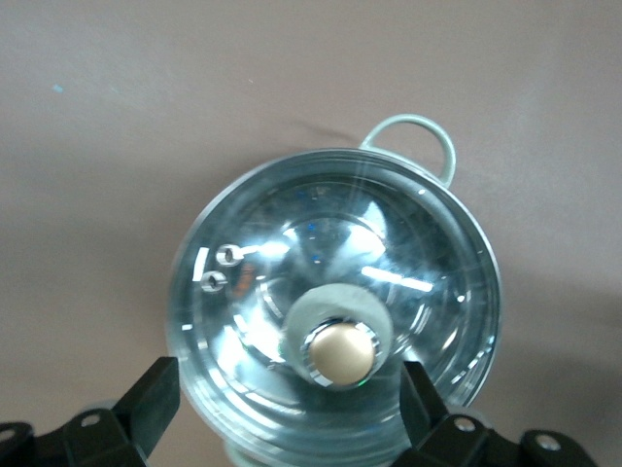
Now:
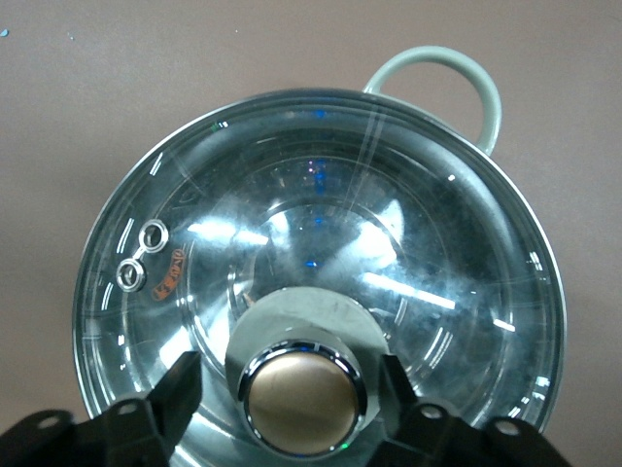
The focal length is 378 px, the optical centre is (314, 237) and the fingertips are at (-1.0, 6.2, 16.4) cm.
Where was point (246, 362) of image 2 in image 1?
[304, 333]
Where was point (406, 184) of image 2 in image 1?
[389, 199]
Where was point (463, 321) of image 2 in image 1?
[436, 299]
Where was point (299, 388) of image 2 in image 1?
[340, 346]
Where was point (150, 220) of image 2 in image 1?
[222, 244]
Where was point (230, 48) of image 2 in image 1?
[247, 94]
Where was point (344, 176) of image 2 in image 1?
[343, 196]
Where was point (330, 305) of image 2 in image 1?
[352, 294]
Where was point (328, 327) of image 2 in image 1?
[351, 308]
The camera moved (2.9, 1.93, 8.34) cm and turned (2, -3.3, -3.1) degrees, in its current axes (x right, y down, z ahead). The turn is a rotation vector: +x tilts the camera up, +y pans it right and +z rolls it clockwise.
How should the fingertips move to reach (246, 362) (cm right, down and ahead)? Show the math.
Match in image 1: (304, 333)
Lens distortion: small
Corrected for the turn = (304, 333) rotated by (-2, 3.3, 3.1) degrees = (320, 347)
Shift in x = 320 - 246 = 74 px
Pixels from centre = 320 - 314 = 6 px
Depth = (focal length · move right - pixels from centre · move ahead) / shift = (378 · 2.9 - 6 · 8.34) / 74 = (1096.2 - 50.04) / 74 = 1046.16 / 74 = 14.1 cm
Right of the camera = (x - centre x) · depth / focal length = (246 - 314) · 14.1 / 378 = -2.5 cm
Down from the camera = (y - centre y) · depth / focal length = (362 - 237) · 14.1 / 378 = 4.7 cm
From the fingertips = (right, down, depth) - fingertips = (-2.5, 4.7, 14.1) - (-1.0, 6.2, 16.4) = (-1.5, -1.5, -2.3) cm
If I closed now, would that point be between the fingertips? maybe
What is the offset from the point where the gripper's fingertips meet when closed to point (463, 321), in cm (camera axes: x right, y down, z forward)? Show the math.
Match in image 1: (436, 299)
Lens distortion: small
Corrected for the turn = (436, 299) rotated by (-2, 3.3, 3.1) degrees = (457, 321)
Shift in x = 457 - 463 = -6 px, too small to triangulate
Estimated depth ≈ 20.2 cm
Right of the camera = (x - centre x) · depth / focal length = (463 - 314) · 20.2 / 378 = 8.0 cm
Down from the camera = (y - centre y) · depth / focal length = (321 - 237) · 20.2 / 378 = 4.5 cm
From the fingertips = (right, down, depth) - fingertips = (8.0, 4.5, 20.2) - (-1.0, 6.2, 16.4) = (9.0, -1.7, 3.8) cm
If I closed now, would that point be between the fingertips? no
